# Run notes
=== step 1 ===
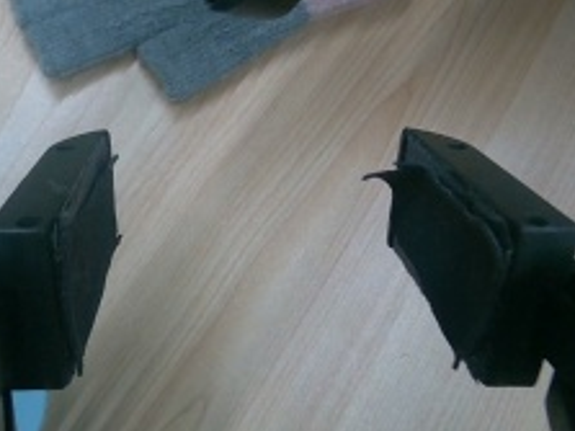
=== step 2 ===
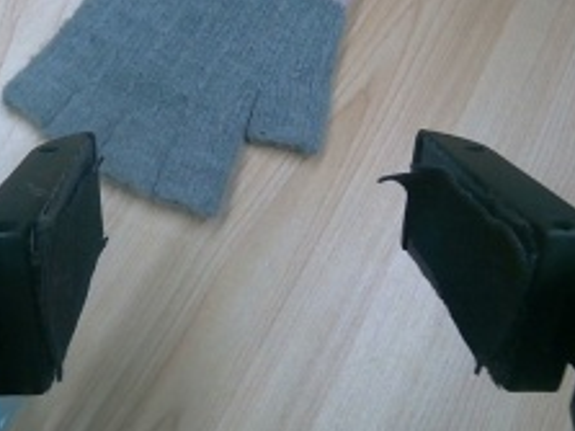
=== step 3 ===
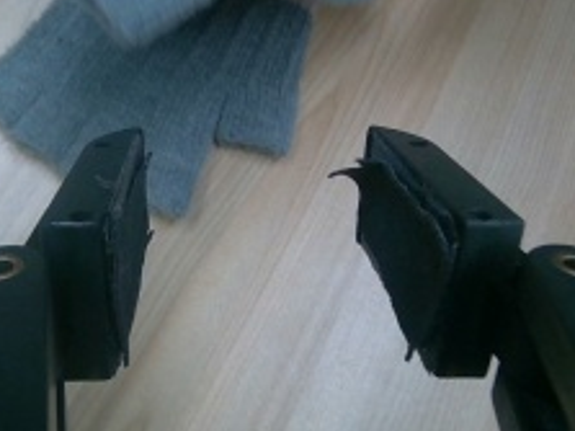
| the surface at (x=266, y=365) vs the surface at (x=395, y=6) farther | surface at (x=395, y=6) |
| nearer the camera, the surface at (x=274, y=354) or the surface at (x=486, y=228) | surface at (x=486, y=228) |
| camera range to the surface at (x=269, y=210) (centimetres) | 21 |
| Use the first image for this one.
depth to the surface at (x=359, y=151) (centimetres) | 22 |
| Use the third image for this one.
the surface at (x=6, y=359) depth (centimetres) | 6 |
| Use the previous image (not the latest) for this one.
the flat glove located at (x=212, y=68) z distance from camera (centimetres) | 21 |
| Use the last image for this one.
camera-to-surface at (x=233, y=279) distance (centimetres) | 20 |
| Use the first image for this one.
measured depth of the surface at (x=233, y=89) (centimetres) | 22 |
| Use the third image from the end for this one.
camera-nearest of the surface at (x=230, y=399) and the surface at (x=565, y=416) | surface at (x=565, y=416) |
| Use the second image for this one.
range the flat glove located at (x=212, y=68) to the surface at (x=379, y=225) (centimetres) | 9 |
